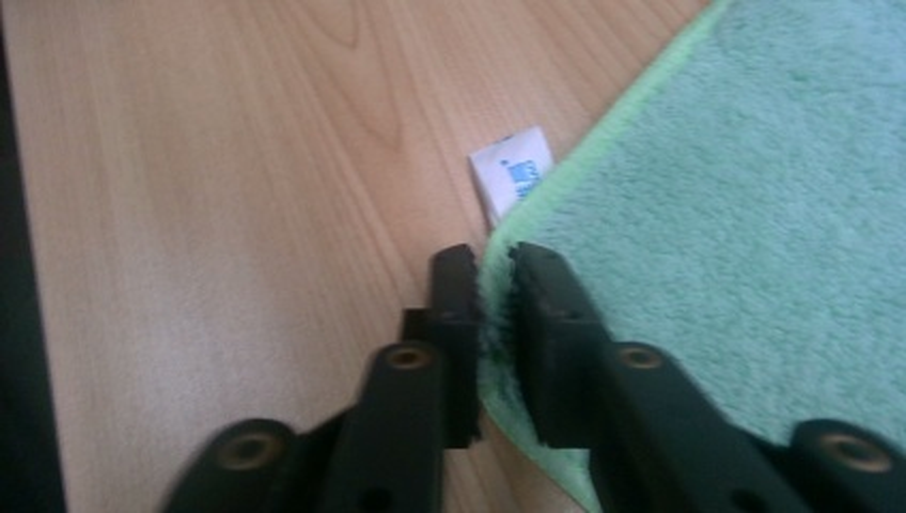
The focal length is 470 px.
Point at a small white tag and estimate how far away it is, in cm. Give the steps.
Pixel: (511, 165)
Endpoints: (481, 189), (552, 159)
Span in the image = √((552 - 481)² + (189 - 159)²) = 77 px
Physical span ≈ 2.2 cm
Distance from the camera = focal length · physical span / span in the image = 470 · 2.2 / 77 = 13.4 cm
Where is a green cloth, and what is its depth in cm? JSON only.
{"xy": [719, 210], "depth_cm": 12.2}
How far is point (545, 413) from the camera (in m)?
0.075
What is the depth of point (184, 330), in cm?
11.5
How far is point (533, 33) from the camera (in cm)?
14.4
